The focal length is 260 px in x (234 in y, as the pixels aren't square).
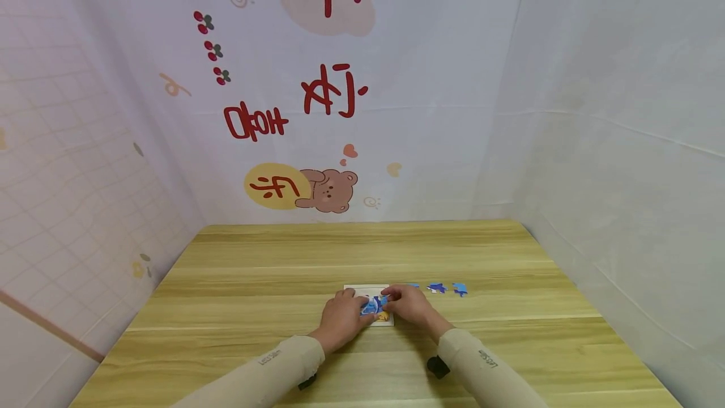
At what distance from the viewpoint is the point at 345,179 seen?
73.4 centimetres

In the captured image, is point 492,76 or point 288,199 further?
point 288,199

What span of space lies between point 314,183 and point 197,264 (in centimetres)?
38.1

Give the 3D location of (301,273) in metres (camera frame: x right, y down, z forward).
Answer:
(-0.157, 0.197, 0.663)

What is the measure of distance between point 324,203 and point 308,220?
0.308 ft

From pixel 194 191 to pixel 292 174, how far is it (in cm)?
26.6

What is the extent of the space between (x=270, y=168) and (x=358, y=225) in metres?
0.32

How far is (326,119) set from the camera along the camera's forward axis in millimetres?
612

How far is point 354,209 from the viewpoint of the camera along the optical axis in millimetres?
813

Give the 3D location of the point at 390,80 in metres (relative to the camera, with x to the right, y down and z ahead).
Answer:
(0.057, -0.298, 0.578)

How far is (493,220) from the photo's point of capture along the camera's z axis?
33.01 inches

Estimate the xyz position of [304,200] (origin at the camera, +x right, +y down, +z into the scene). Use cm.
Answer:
(-17.5, -0.7, 76.8)

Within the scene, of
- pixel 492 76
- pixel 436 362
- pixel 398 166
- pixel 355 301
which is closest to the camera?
pixel 436 362

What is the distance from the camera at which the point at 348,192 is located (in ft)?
2.51

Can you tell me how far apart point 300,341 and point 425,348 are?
0.829 ft

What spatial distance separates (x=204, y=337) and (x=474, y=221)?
2.529 feet

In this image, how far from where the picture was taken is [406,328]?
54.7cm

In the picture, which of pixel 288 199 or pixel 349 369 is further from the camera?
pixel 288 199

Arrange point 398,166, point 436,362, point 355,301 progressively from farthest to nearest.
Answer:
point 398,166, point 355,301, point 436,362

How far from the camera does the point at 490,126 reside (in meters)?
0.66

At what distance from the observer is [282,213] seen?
0.79 m

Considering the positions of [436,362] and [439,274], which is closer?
[436,362]

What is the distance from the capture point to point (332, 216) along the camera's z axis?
824 mm
